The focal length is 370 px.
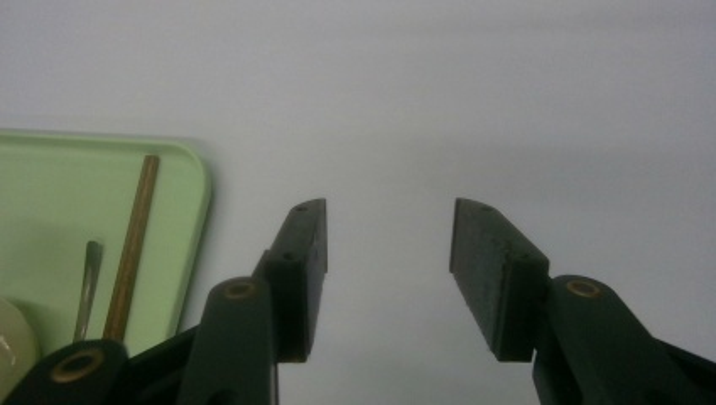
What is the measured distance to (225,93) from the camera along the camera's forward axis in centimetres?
24.5

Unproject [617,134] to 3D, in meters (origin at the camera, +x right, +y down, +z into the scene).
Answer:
(0.120, -0.031, 0.168)

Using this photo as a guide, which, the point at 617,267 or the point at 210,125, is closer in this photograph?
the point at 617,267

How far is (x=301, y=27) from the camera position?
0.239 m

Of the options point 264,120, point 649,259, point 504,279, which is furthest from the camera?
point 264,120

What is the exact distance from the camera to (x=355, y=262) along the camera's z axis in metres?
0.189

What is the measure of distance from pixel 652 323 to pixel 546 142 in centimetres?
8.8

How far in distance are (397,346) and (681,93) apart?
0.173 m

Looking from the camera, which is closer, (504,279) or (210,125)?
(504,279)

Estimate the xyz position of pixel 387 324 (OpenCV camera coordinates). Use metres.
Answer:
(0.015, 0.059, 0.177)

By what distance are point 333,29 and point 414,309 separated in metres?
0.175

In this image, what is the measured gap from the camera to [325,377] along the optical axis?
18.0 cm

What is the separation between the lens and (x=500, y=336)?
75 mm

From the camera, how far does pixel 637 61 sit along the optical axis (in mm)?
172

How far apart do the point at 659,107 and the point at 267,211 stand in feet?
0.658

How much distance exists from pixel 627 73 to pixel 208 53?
25.3 cm

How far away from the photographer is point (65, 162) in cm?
27.4

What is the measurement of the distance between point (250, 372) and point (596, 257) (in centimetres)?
16.0

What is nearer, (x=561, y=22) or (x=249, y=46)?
(x=561, y=22)

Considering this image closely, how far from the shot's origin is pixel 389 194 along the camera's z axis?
19.1 cm

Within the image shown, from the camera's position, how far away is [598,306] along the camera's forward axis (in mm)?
63

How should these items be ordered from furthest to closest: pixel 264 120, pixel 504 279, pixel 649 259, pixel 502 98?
pixel 264 120, pixel 502 98, pixel 649 259, pixel 504 279

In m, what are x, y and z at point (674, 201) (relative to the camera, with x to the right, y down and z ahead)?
(0.135, 0.000, 0.155)
